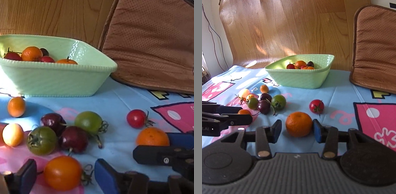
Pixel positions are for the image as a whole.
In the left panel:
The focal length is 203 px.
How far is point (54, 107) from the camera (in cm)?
25.6
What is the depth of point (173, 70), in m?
0.51
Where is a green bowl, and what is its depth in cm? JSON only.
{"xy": [63, 82], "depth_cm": 26.3}
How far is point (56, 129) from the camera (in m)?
0.20
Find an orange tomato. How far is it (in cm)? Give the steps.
Location: (62, 172)
Endpoints: (44, 177), (82, 169)
Size in pixels = √((82 - 44)² + (177 - 169)²) = 39 px
True size ≈ 3.1 cm
Depth = focal length × true size / size in pixels = 203 × 3.1 / 39 = 16.1 cm
